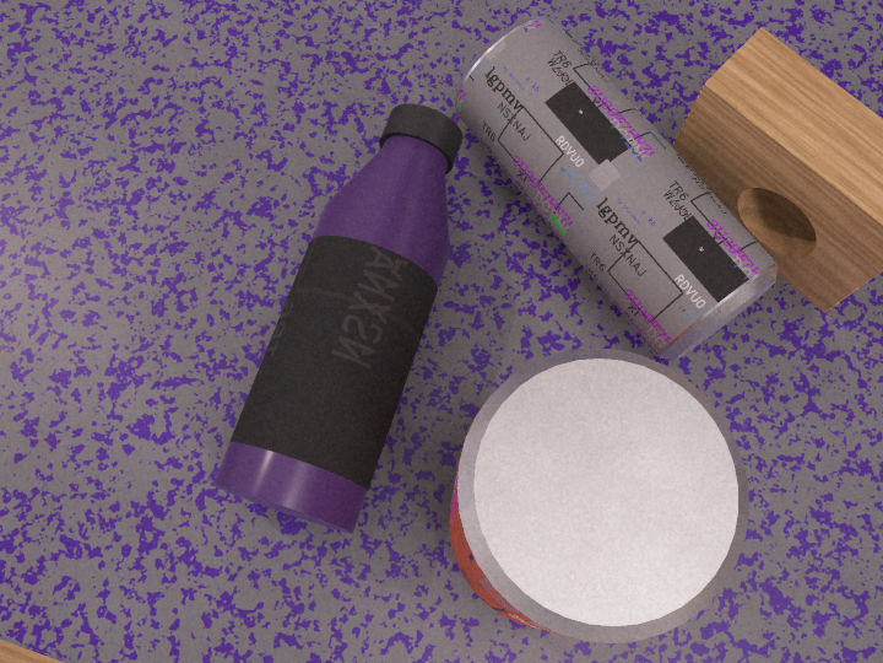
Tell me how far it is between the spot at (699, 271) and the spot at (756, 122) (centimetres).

About 5 cm.

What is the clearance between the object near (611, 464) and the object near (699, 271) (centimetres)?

About 3 cm.

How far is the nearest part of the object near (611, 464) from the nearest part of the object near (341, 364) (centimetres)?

About 3 cm.

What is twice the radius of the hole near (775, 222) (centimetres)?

About 3 cm.

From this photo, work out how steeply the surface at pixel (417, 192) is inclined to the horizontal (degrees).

About 33 degrees.

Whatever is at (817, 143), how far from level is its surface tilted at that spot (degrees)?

About 0 degrees.

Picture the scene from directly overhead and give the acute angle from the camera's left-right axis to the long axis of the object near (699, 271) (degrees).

About 54 degrees.

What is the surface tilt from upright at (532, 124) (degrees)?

About 52 degrees.

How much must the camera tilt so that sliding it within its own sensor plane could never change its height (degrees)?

About 17 degrees.

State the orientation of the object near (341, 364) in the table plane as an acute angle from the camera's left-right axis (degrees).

About 72 degrees.

